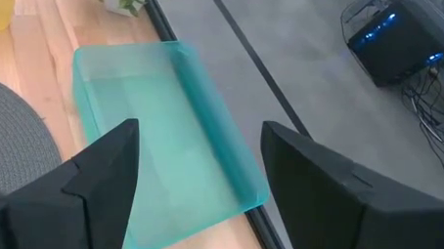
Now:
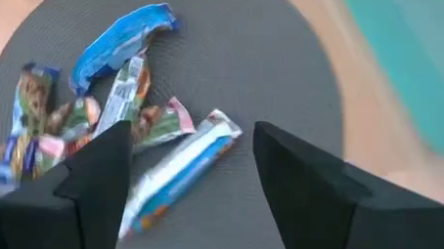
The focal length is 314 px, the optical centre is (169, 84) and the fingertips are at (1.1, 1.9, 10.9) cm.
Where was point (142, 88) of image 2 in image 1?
out of view
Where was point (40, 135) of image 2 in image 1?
out of view
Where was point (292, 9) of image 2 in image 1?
[47, 132]
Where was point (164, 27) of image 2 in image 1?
out of view
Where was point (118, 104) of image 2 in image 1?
out of view
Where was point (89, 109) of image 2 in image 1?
out of view
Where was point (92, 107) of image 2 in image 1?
out of view
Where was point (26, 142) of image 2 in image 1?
out of view
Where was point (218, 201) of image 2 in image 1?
out of view
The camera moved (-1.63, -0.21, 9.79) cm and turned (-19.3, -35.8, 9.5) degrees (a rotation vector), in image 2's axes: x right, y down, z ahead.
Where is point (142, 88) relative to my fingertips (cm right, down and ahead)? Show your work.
In image 1: out of view, so can't triangulate
Depth by eye ≈ 29.8 cm
Right of the camera = (x - centre x) · depth / focal length = (142 - 169) · 29.8 / 314 = -2.6 cm
Down from the camera = (y - centre y) · depth / focal length = (88 - 84) · 29.8 / 314 = 0.4 cm
Offset = (right, down, depth) - fingertips = (-2.6, 0.4, 29.8) - (1.1, 1.9, 10.9) = (-3.7, -1.5, 18.9) cm
Between the fingers? no
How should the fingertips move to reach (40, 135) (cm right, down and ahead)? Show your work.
In image 1: out of view, so can't triangulate
Depth by eye ≈ 29.5 cm
Right of the camera = (x - centre x) · depth / focal length = (40 - 169) · 29.5 / 314 = -12.1 cm
Down from the camera = (y - centre y) · depth / focal length = (135 - 84) · 29.5 / 314 = 4.8 cm
Offset = (right, down, depth) - fingertips = (-12.1, 4.8, 29.5) - (1.1, 1.9, 10.9) = (-13.2, 2.9, 18.6) cm
Between the fingers? no
